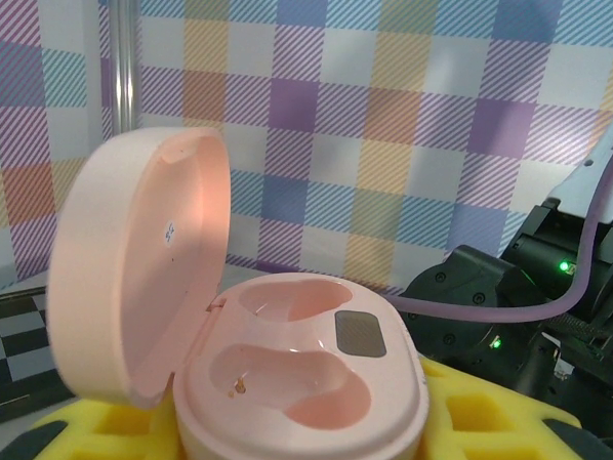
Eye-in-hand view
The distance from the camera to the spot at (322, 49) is 68.8 cm.
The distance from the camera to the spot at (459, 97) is 65.9 cm.
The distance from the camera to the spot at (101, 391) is 5.3 cm.
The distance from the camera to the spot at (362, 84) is 68.8 cm.
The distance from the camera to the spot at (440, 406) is 6.6 cm.
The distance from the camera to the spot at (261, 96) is 73.3 cm.
